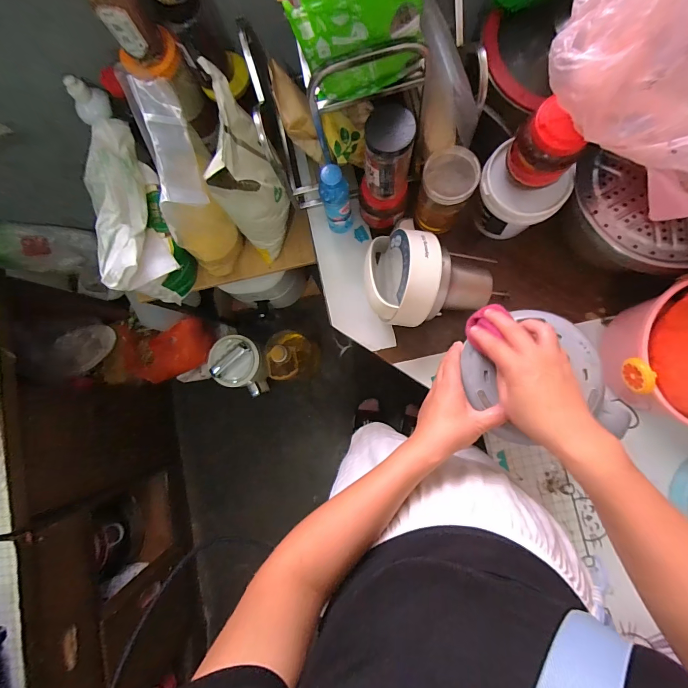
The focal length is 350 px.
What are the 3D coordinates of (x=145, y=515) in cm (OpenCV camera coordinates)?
(-71.2, 61.3, 124.1)

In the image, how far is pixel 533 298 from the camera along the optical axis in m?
0.655

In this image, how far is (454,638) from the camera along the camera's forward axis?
0.191 m

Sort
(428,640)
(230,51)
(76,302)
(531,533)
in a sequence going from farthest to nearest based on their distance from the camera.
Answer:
(76,302), (230,51), (531,533), (428,640)

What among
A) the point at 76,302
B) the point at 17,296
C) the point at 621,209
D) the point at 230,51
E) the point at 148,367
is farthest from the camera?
the point at 148,367

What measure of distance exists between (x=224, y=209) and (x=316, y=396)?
884mm

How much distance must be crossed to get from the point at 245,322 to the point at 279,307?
209 mm

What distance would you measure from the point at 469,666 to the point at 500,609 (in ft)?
0.144

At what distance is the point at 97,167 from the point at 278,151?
312 mm

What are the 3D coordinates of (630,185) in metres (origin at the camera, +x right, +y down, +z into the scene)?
(0.419, -0.232, 0.506)

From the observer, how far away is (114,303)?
3.957 feet

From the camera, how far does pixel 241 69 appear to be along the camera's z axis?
1.939 ft

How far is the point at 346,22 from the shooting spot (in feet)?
1.179

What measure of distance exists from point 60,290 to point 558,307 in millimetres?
1266

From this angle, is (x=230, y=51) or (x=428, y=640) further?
(x=230, y=51)

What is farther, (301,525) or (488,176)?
(488,176)

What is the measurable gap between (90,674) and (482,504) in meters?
1.133

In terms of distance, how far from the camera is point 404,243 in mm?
526

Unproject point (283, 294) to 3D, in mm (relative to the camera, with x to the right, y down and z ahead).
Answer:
(-206, -168, 1173)

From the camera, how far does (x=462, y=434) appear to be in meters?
0.389

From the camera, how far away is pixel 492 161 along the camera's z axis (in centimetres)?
53.2

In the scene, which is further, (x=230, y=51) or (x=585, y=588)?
(x=230, y=51)

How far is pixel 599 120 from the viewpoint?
0.373 m
